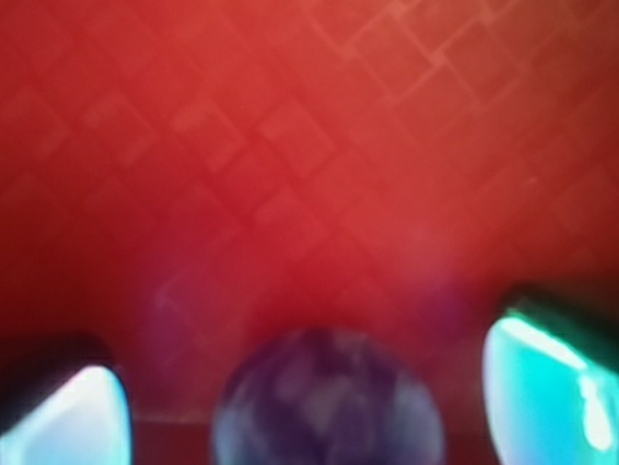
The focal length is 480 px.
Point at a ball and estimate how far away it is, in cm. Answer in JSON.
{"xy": [329, 429], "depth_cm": 4.5}
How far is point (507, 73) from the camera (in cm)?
6.0
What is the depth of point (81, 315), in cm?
6.4
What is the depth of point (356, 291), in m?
0.06
